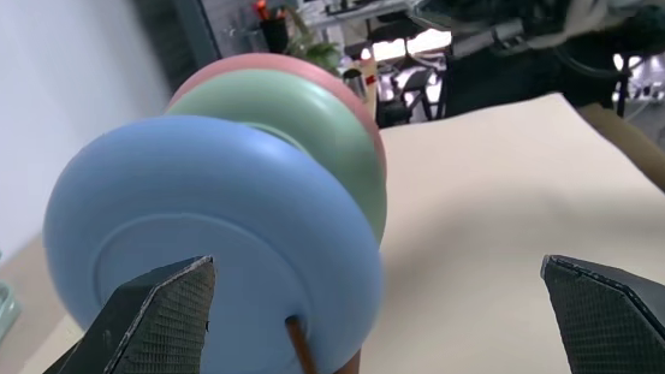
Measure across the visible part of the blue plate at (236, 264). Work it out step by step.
True size ≈ 16.5 cm
Opposite edges: (67, 165), (364, 340)
Size in the image = √((364 - 67)² + (340 - 165)²) = 345 px
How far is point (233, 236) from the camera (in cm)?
20.7
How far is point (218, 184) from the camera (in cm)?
19.7
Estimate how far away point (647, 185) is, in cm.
43.8
